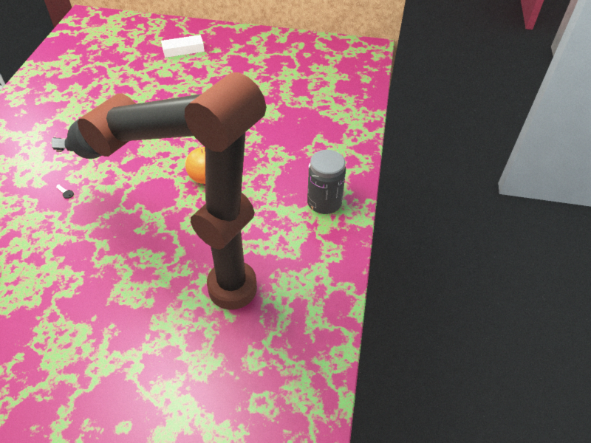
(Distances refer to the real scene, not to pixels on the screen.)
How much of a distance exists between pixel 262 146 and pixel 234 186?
49.6 cm

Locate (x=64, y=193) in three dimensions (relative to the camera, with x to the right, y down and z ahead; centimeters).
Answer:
(-46.6, -5.6, 108.7)

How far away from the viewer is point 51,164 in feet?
3.758

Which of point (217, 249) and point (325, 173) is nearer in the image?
point (217, 249)

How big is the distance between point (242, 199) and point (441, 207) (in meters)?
1.564

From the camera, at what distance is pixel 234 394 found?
0.830m

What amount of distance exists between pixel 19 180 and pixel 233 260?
563 millimetres

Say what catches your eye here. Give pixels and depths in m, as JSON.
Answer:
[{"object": "jar", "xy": [326, 181], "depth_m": 0.990}]

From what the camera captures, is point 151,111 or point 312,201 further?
point 312,201

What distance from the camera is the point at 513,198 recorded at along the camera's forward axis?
7.334ft

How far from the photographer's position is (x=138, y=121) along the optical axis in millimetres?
701

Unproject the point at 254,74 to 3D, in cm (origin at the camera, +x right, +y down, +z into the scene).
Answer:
(-10.4, -37.3, 136.2)

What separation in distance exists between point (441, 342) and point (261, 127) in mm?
1023

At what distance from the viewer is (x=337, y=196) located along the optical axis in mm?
1030

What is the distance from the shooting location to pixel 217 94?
596 mm

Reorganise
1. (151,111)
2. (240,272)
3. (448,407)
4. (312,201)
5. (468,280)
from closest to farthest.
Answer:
1. (151,111)
2. (240,272)
3. (312,201)
4. (448,407)
5. (468,280)

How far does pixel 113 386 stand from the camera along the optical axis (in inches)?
32.90

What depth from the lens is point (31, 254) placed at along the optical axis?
3.262 feet
